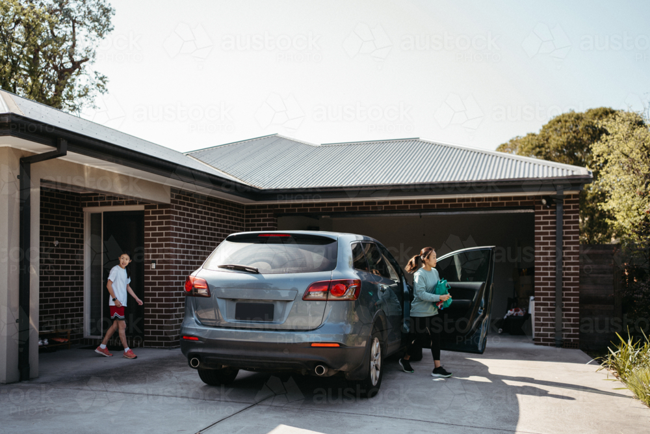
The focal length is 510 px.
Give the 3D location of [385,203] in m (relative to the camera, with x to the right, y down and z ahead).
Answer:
(1.16, -0.25, 9.76)

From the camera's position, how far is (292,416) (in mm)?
4355

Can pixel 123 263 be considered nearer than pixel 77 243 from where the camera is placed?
Yes

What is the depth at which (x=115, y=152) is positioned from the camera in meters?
6.01

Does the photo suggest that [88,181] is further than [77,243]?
No

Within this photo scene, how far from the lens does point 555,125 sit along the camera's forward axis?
28.4 m

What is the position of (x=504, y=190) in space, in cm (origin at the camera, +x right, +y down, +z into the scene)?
(299, -44, 852)

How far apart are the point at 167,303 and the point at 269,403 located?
154 inches

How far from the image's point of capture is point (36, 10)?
21.2 m

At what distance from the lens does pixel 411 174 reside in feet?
31.7

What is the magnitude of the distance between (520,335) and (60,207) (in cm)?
911

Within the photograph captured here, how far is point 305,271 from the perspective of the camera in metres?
4.49

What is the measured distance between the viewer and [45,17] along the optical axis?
21328 millimetres

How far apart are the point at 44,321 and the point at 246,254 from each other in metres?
5.14

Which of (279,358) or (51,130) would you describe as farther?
(51,130)

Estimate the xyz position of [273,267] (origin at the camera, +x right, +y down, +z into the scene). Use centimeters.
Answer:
(-46, 45, 457)

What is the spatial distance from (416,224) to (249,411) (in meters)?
11.7

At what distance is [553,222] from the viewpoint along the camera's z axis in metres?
8.77

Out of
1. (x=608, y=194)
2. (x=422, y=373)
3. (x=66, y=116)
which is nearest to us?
(x=422, y=373)

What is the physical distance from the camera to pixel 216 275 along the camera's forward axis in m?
4.65

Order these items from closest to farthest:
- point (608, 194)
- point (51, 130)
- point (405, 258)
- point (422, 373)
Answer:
point (51, 130) < point (422, 373) < point (405, 258) < point (608, 194)

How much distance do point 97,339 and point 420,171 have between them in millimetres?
6525

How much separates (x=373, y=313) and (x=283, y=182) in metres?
5.67
